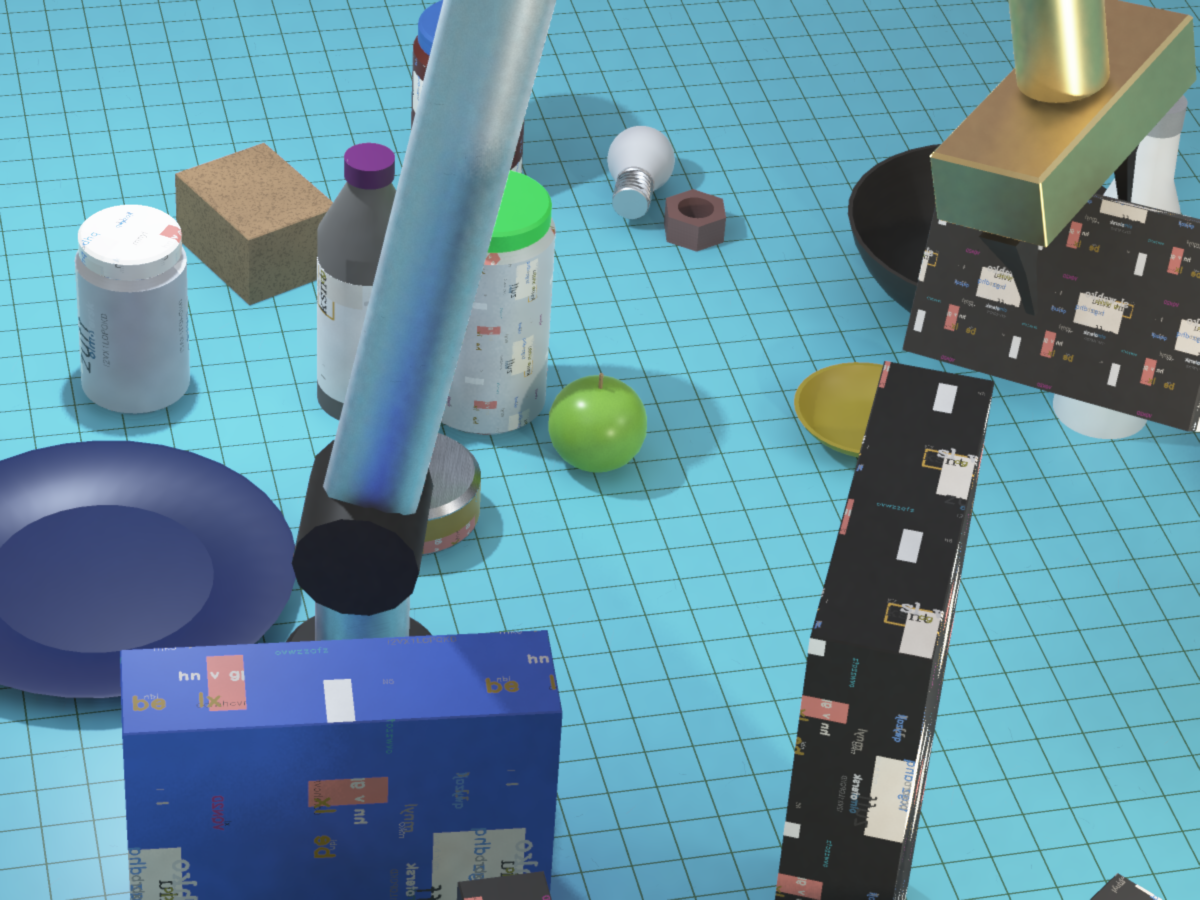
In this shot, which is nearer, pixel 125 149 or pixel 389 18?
pixel 125 149

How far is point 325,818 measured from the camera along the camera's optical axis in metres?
1.557

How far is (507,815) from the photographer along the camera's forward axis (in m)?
1.573

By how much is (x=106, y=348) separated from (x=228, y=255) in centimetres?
15.5

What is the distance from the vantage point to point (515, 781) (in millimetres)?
1558

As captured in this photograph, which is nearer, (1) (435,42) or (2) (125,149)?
(1) (435,42)

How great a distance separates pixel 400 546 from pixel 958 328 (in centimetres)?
30.9

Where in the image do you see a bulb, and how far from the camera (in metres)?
(638, 168), 2.130 metres

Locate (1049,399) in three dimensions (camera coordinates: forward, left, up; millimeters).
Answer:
(2016, -285, 32)

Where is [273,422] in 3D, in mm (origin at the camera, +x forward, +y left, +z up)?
(1952, 200, 17)

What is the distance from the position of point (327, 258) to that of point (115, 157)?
33.5cm

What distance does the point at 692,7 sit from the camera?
2.364 meters

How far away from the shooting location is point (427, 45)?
2060mm

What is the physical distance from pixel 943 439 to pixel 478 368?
0.535m

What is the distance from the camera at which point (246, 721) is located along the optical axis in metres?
1.515

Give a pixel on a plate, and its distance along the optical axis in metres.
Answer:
(130,561), 1.838 metres

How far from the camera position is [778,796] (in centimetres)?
172.5

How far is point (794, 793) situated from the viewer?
1.381 meters

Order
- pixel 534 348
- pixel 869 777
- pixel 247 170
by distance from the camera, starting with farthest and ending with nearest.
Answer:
pixel 247 170 > pixel 534 348 > pixel 869 777
